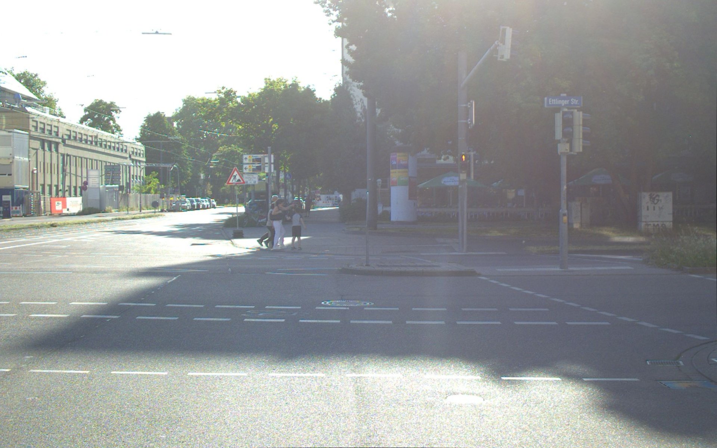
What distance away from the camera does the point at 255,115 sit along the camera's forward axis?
76277mm

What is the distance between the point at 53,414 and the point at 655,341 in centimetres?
773

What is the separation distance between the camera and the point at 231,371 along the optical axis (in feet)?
38.5

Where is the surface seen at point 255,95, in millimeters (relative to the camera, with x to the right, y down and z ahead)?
(-6130, -7493, 77892)

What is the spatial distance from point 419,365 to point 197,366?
6.97 ft

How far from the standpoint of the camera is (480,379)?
457 inches

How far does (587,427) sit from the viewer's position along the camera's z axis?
9207 millimetres

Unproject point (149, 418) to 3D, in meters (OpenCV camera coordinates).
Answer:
(-1.47, 1.41, 9.14)

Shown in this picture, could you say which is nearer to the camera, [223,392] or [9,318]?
[223,392]

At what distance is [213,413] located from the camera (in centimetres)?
942

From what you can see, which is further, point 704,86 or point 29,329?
point 704,86

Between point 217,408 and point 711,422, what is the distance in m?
3.67

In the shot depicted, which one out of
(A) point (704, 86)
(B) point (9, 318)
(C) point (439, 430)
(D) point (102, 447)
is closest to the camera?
(D) point (102, 447)

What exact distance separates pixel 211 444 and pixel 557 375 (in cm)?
459

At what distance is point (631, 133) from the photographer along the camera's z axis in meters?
45.7

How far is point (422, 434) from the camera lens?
8818 millimetres

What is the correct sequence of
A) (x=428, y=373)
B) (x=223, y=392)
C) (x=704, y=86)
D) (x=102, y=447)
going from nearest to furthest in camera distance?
(x=102, y=447) → (x=223, y=392) → (x=428, y=373) → (x=704, y=86)

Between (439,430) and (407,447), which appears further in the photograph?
(439,430)

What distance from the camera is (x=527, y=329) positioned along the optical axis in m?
15.8

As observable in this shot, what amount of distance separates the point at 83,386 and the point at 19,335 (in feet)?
13.5

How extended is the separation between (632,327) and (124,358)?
6.81 m

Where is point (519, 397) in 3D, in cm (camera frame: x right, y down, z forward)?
(132, 143, 1035)

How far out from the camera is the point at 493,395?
10515mm
